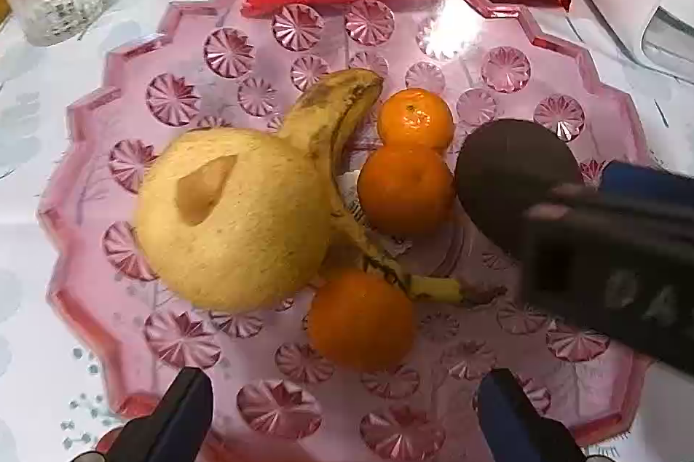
### Suppose the picture is drawn on a screen starting at its top row. Which shows up first, the banana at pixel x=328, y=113 or the yellow pear?
a) the banana
b) the yellow pear
a

### For someone being photographed and looking back at this camera, is the yellow pear on their right or left?
a) left
b) right
b

